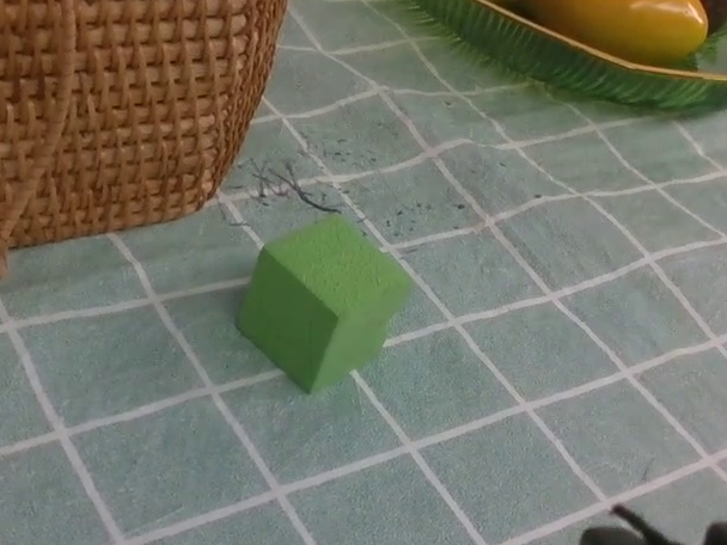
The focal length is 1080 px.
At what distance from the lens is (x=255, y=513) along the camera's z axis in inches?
11.85

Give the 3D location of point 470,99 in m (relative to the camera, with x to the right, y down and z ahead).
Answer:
(0.047, -0.077, 0.493)

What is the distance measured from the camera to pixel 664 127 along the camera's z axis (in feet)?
1.72

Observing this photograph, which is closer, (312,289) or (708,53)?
(312,289)

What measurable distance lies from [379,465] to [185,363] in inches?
2.67

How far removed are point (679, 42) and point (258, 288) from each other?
0.874 feet

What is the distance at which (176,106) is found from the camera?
0.33m

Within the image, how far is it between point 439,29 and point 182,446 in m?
0.29

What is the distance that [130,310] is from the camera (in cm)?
34.2

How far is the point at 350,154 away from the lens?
17.39 inches

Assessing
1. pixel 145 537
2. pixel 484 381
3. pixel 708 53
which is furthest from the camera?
pixel 708 53

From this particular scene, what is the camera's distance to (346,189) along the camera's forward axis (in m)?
0.42

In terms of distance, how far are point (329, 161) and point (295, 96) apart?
0.04 m

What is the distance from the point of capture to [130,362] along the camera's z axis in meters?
0.33

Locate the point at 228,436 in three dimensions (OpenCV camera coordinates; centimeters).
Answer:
(-4.0, 4.9, 31.8)

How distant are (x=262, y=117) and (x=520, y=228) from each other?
112 millimetres

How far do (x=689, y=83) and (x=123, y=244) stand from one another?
0.875 feet

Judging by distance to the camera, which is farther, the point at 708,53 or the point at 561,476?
the point at 708,53

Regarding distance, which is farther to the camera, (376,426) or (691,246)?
(691,246)

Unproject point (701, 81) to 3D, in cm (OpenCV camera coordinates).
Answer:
(14.4, -8.1, 48.8)

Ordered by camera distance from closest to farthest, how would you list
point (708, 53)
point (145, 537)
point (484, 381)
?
point (145, 537) → point (484, 381) → point (708, 53)

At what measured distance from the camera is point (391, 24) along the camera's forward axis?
523 millimetres

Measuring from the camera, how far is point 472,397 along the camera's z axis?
366 mm
